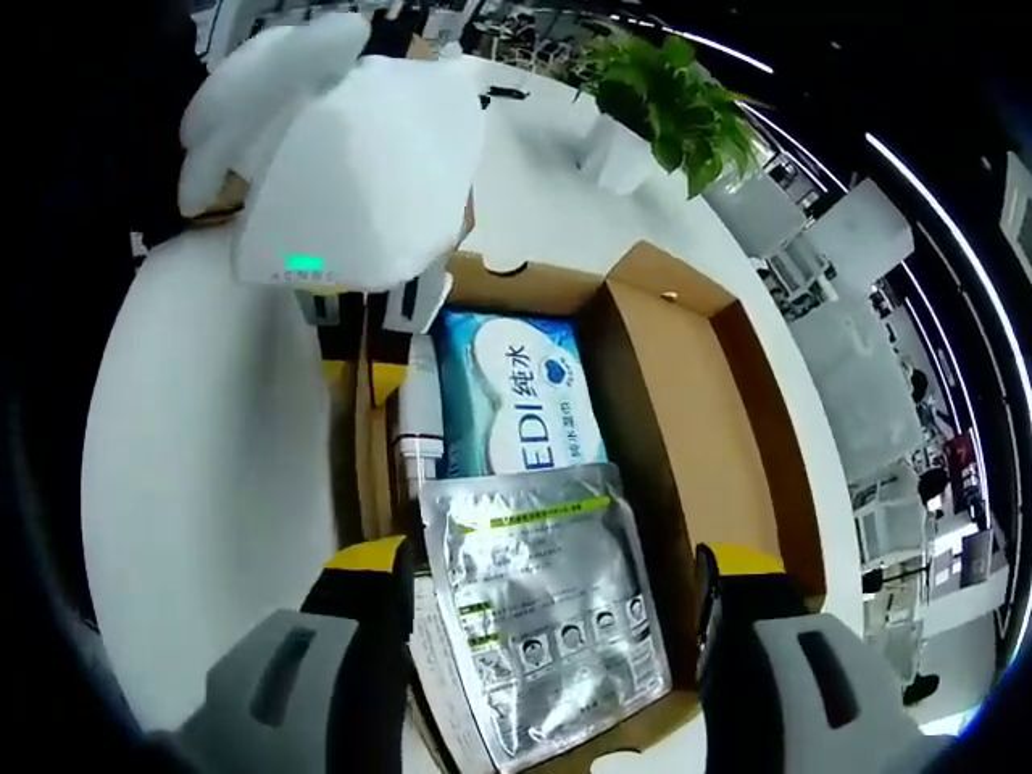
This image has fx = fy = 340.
> I want a half-size crop that includes the part of the box at x=694, y=403. Which half do I discard, right or left?
left
> If you scatter-plot the objects' pixel coordinates on matplotlib's default y-up axes without inverting them, which of the wipes pack or the silver pouch is plotted higher?
the silver pouch
> If a scanner read this picture from top to bottom, which of the bottle at x=420, y=444 or the silver pouch would get scanned first?
the bottle
